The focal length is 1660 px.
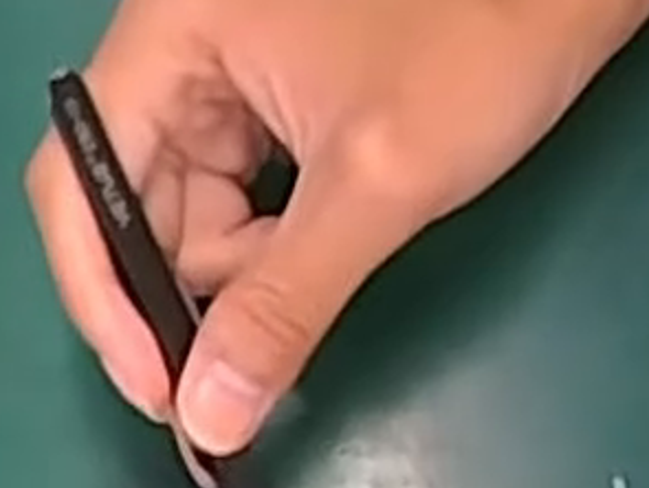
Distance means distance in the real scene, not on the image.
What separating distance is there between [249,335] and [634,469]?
0.376 feet

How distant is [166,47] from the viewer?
1.086ft

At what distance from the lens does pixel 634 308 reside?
0.412 metres

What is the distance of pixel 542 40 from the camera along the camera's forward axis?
1.144 ft

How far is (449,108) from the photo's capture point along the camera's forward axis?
0.334 meters

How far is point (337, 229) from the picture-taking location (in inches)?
12.89

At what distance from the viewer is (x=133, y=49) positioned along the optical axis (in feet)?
1.089

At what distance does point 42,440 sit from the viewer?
0.398 m

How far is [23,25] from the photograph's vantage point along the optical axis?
1.440 ft

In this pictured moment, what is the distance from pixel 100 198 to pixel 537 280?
5.06 inches

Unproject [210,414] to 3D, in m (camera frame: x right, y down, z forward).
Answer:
(-0.023, 0.034, 0.331)

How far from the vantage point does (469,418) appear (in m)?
0.403

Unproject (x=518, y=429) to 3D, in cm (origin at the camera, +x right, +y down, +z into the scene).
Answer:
(4.7, 4.5, 40.2)

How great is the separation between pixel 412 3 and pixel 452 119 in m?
0.028

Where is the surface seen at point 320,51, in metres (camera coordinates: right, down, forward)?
(-0.001, -0.039, 0.332)
